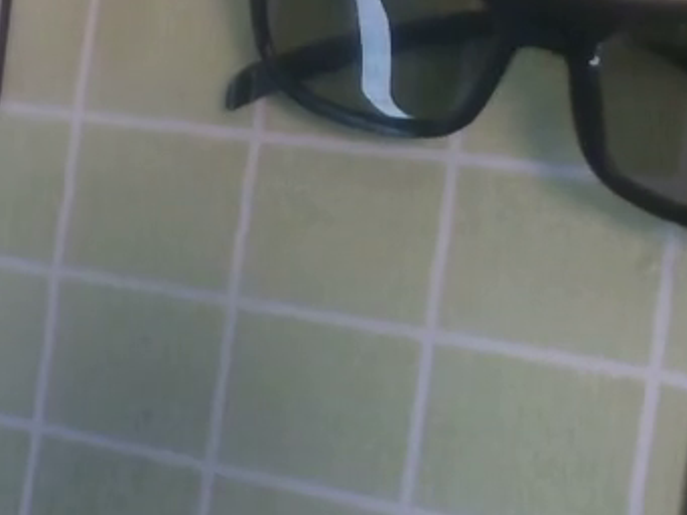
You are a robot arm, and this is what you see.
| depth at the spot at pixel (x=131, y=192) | 309 millimetres |
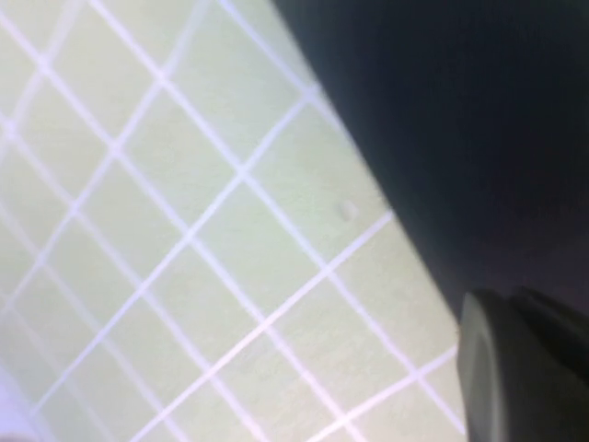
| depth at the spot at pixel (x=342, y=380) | 219 millimetres |
